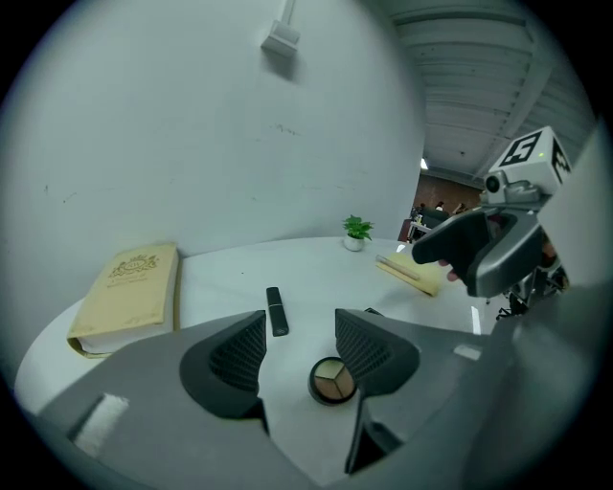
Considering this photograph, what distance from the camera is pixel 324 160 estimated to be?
17.48 inches

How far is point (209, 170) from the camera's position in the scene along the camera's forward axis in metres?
0.260

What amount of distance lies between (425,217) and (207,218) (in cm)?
425.4

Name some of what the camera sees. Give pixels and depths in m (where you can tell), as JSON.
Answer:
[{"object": "lipstick", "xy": [276, 310], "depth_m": 0.181}, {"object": "round eyeshadow pot", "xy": [332, 380]}]

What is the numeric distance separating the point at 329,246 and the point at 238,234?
26.5 centimetres

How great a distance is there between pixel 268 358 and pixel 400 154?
51.31 inches

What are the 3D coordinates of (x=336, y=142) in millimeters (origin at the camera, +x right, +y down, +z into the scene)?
(120, -361, 446)

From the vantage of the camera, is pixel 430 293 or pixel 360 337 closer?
pixel 360 337

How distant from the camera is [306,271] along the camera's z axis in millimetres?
308

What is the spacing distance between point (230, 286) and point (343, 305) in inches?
7.85

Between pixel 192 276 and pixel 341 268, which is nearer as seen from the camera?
pixel 192 276

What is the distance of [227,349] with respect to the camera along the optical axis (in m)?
0.051

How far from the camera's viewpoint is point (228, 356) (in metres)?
0.051

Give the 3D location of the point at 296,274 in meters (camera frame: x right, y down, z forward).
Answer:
(-0.014, 0.065, 0.296)

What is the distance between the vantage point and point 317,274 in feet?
0.994

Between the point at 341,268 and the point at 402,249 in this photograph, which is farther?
the point at 402,249

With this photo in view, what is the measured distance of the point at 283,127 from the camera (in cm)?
31.9

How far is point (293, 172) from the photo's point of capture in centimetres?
39.2
